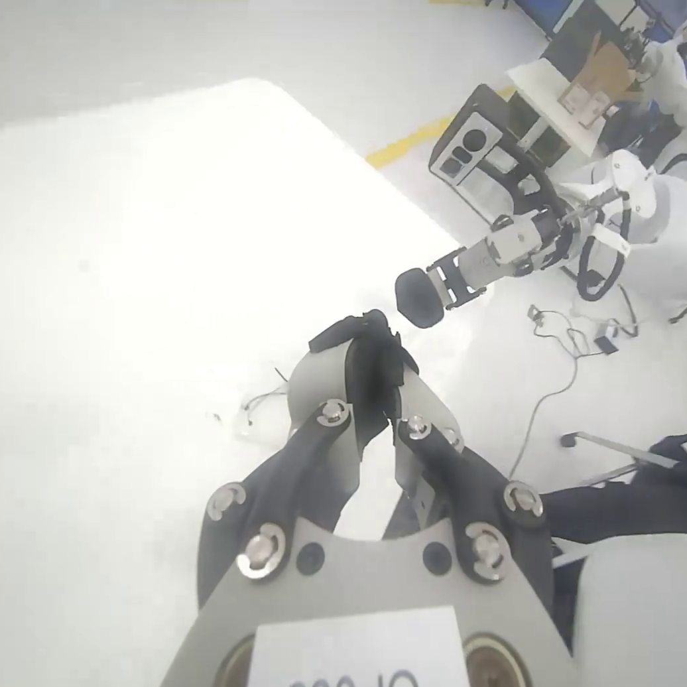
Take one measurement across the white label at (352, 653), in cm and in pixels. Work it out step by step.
True size ~ 3.3 cm
Edge pixels: (252, 653), (462, 653)
Size in the image = 462 - 252 = 210 px
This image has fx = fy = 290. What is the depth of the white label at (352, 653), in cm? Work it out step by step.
Depth = focal length * true size / size in the image = 290 * 3.3 / 210 = 4.6 cm
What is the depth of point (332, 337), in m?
0.127
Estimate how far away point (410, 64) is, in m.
2.538
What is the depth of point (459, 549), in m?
0.060
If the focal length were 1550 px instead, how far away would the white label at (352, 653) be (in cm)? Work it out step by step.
Depth = focal length * true size / size in the image = 1550 * 3.3 / 210 = 24.4 cm
